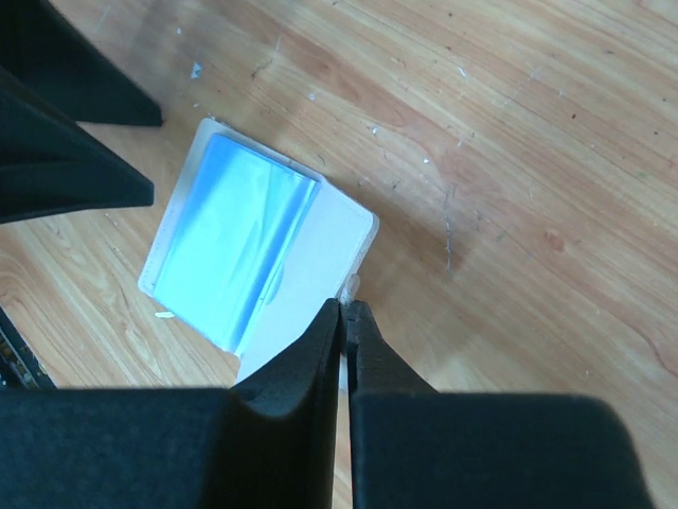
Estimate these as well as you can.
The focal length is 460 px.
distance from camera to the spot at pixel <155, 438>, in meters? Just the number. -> 0.032
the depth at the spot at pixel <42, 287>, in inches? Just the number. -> 12.7
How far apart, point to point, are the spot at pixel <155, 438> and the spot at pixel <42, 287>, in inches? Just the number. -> 13.7
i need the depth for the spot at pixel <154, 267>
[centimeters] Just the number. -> 24.9
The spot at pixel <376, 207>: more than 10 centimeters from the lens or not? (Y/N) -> Y
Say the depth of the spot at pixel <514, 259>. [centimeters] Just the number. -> 18.2
